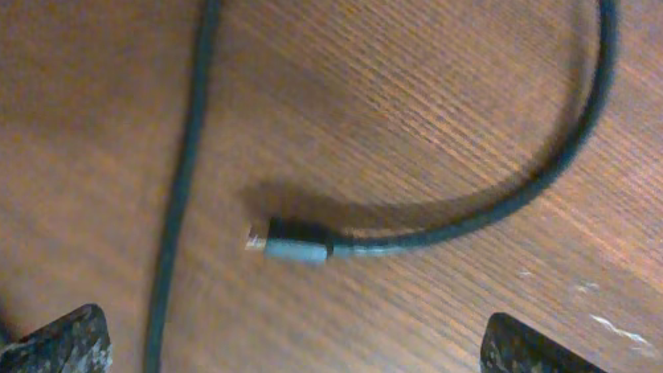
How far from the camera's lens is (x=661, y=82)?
16.5 cm

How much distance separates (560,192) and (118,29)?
0.17 m

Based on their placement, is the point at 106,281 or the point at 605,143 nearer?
the point at 106,281

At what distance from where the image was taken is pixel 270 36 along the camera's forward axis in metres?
0.15

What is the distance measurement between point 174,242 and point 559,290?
0.14 m

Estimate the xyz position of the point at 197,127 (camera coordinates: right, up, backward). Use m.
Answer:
(-0.046, 0.020, -0.145)

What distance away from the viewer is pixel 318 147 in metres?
0.15

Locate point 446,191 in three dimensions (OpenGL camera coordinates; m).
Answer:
(0.040, -0.002, -0.155)

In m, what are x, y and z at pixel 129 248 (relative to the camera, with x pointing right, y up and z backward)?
(-0.069, -0.021, -0.143)

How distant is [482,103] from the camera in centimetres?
15.7

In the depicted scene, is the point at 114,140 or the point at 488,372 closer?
the point at 488,372

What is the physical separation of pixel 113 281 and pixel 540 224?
0.496ft

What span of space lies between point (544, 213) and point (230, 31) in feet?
0.42

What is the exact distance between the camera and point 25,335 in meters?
0.14

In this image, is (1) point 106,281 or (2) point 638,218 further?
(2) point 638,218

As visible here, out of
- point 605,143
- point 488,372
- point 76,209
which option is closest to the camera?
point 488,372

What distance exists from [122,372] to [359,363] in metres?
0.08

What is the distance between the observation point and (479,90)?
0.16 meters

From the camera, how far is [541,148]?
0.16m

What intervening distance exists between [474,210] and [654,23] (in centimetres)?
9.8

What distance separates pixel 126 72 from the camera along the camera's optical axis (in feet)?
0.47

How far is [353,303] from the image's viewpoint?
0.15 metres

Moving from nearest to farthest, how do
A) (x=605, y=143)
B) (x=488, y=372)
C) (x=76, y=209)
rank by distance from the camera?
1. (x=488, y=372)
2. (x=76, y=209)
3. (x=605, y=143)
